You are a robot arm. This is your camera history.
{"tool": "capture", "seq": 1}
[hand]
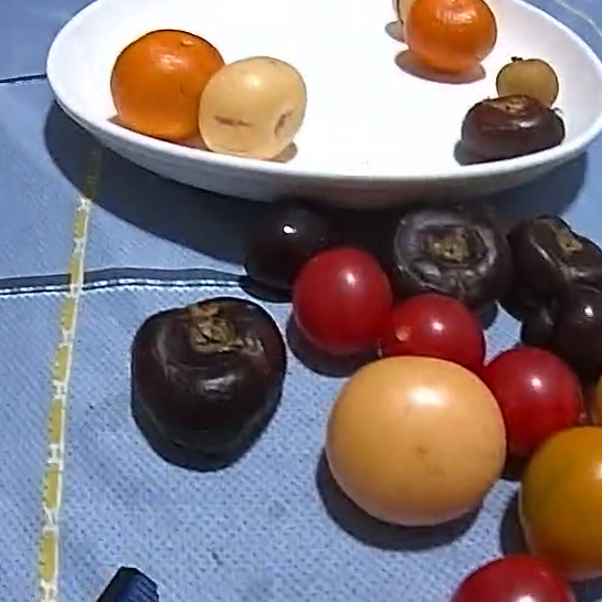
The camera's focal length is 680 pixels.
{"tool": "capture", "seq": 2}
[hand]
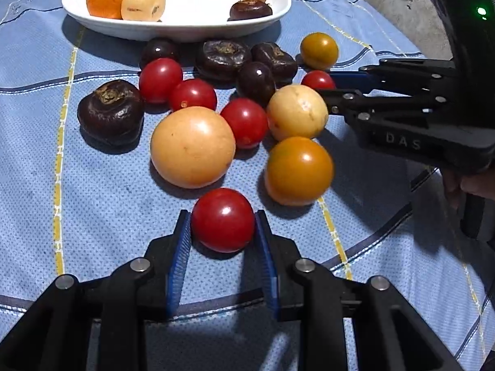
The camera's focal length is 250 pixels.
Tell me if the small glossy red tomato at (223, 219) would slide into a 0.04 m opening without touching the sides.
yes

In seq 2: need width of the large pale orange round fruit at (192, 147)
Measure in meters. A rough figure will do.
0.04 m

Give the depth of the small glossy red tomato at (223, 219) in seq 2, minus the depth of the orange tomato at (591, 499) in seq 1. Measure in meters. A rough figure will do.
-0.04 m

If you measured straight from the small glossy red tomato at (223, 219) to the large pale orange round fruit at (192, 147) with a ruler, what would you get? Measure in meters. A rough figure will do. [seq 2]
0.04 m

